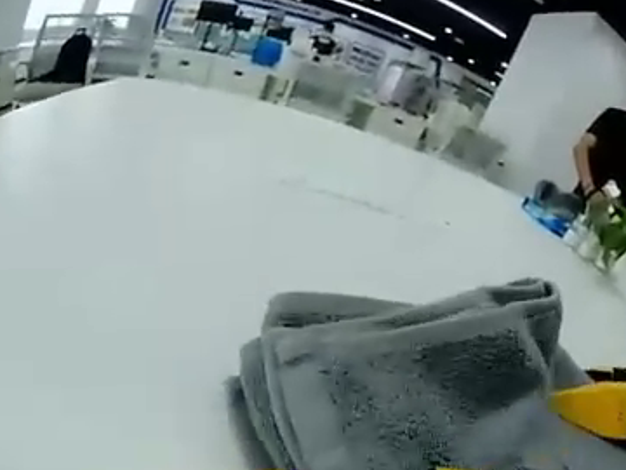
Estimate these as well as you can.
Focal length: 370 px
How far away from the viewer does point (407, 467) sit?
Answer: It's about 0.096 m away.
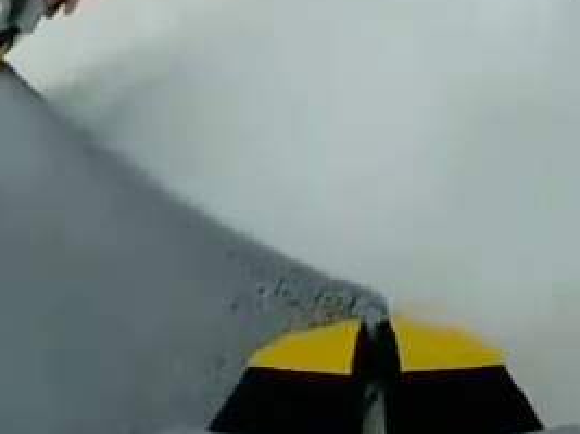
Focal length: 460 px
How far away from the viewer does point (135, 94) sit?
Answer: It's about 0.272 m away.
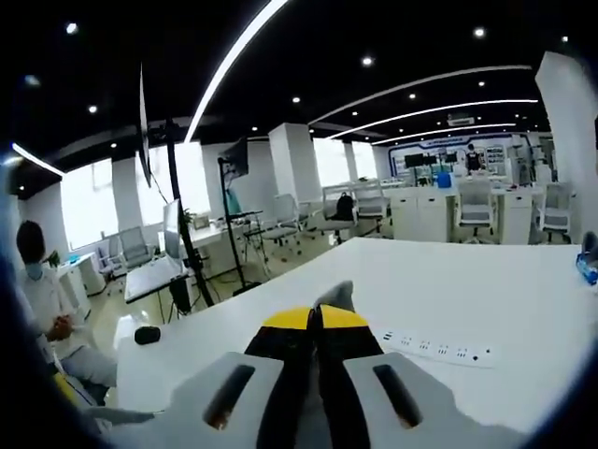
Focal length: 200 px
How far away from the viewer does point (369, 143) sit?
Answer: It's about 5.449 m away.
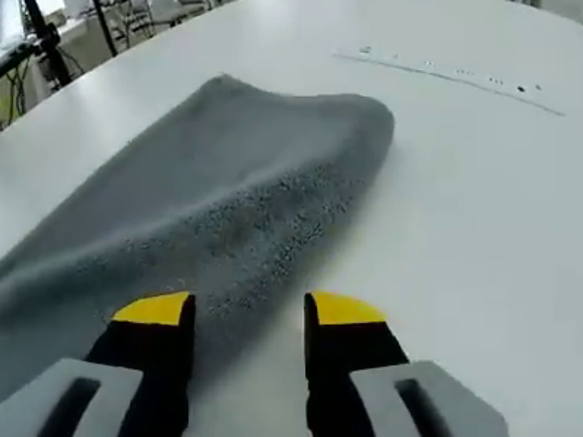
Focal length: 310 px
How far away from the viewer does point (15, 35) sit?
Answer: It's about 0.372 m away.
